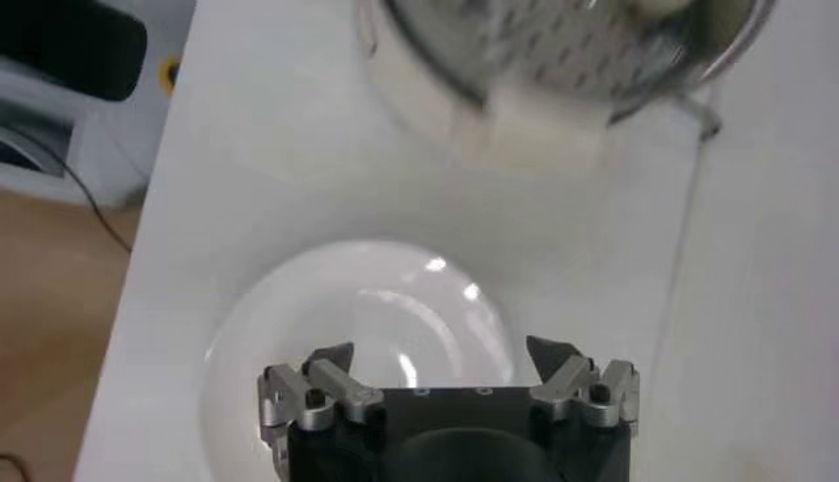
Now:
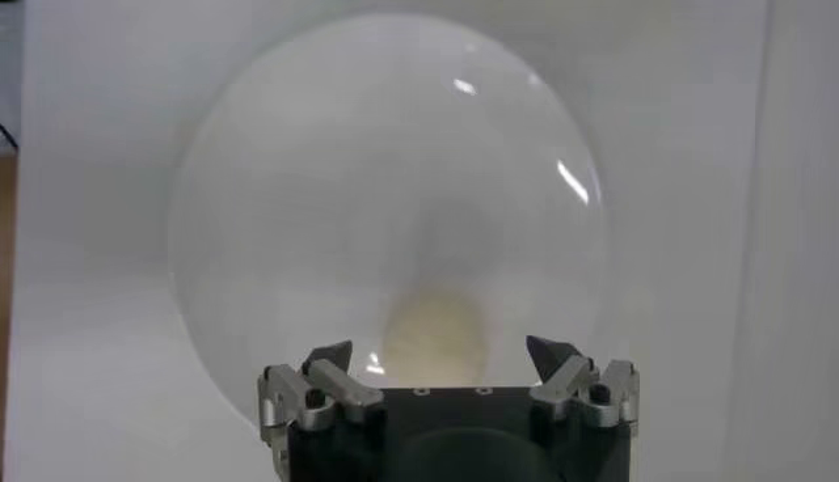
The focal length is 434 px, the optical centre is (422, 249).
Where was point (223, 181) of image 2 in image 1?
[241, 339]
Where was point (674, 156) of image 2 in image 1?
[586, 337]
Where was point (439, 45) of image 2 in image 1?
[403, 259]
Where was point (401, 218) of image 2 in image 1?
[361, 370]
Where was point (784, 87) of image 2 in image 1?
[686, 291]
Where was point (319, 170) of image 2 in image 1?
[307, 334]
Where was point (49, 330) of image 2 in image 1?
[112, 422]
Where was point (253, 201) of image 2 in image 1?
[259, 352]
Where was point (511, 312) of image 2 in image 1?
hidden
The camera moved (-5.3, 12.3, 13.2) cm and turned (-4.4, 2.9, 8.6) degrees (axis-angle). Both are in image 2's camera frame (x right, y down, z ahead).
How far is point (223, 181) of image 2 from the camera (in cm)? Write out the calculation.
Same point in image 1: (241, 339)
Lens distortion: small
Without the rotation = (241, 339) rotated by (4.4, -2.9, -8.6) degrees = (231, 334)
Disparity in y = 334 − 181 = 153 px
Pixels from centre = 334 − 249 = 85 px
Depth = (focal length × move down − pixels from centre × move ahead) ÷ disparity = (434 × 12.3 − 85 × 13.2) ÷ 153 = (5338.2 − 1122) ÷ 153 = 4216.2 ÷ 153 = 27.6 cm
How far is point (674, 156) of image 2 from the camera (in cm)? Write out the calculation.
Same point in image 1: (586, 337)
Lens distortion: small
Without the rotation = (586, 337) rotated by (4.4, -2.9, -8.6) degrees = (568, 279)
Disparity in y = 279 − 156 = 123 px
Pixels from centre = 279 − 249 = 30 px
Depth = (focal length × move down − pixels from centre × move ahead) ÷ disparity = (434 × 12.3 − 30 × 13.2) ÷ 123 = (5338.2 − 396) ÷ 123 = 4942.2 ÷ 123 = 40.2 cm
